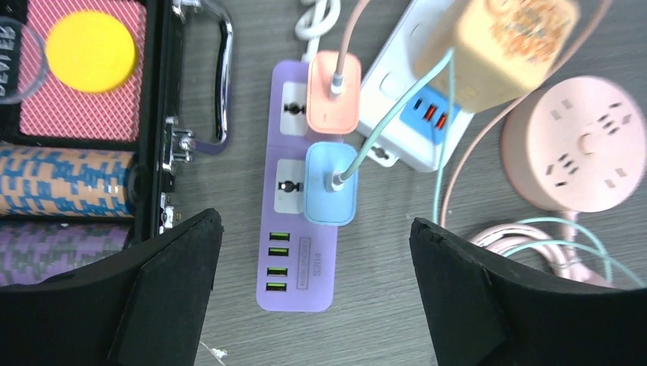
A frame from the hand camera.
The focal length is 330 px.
If you cropped rows off the bottom of the photo one at a time, which of the purple power strip at <297, 251> or the white power strip at <389, 78> would disappear first? Answer: the purple power strip
Suppose a haze effect is added that grows stronger toward the bottom of the picture; which of the purple power strip at <297, 251> or the white power strip at <389, 78> looks hazier? Answer: the purple power strip
